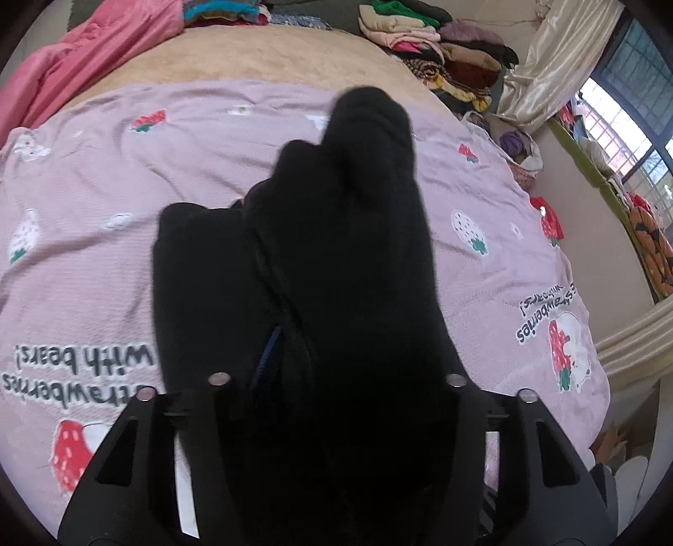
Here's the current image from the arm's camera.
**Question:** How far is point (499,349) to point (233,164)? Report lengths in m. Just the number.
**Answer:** 0.367

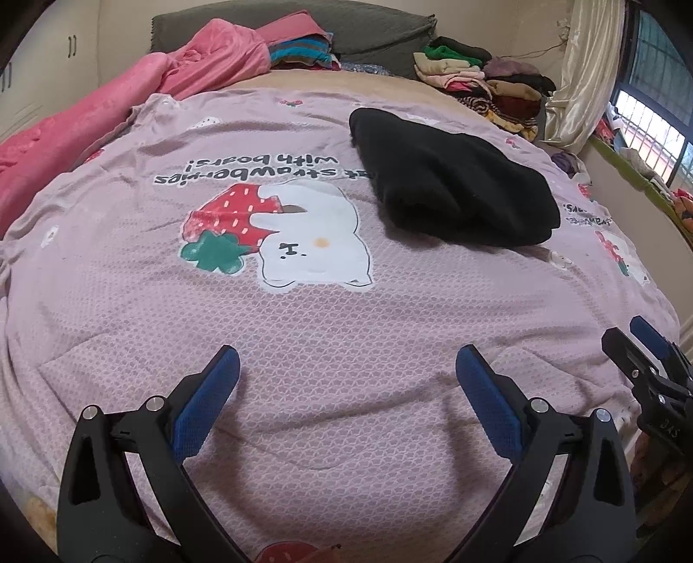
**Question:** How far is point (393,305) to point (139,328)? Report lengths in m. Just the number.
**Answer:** 0.157

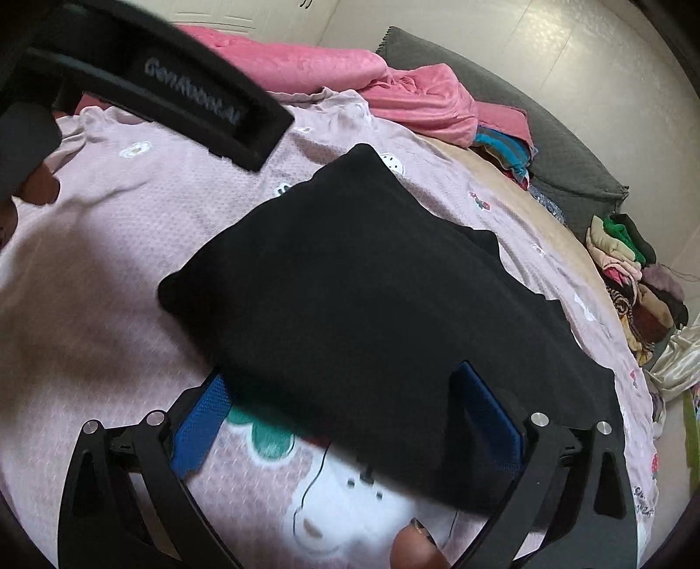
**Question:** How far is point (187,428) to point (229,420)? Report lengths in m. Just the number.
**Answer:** 0.027

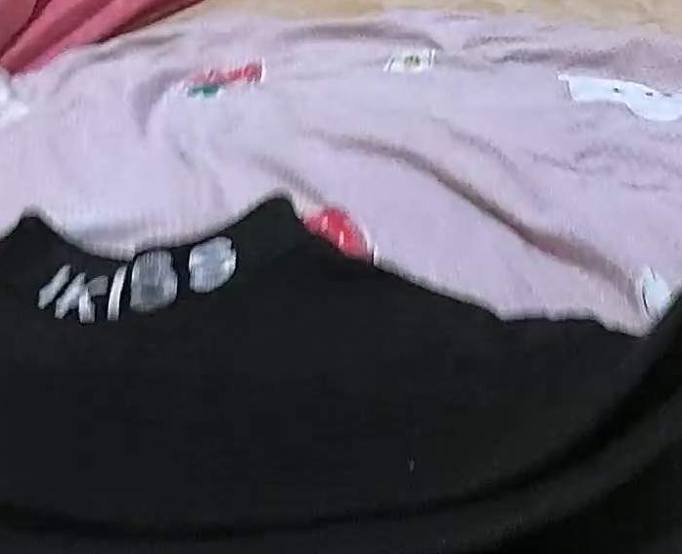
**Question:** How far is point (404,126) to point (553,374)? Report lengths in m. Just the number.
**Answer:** 0.198

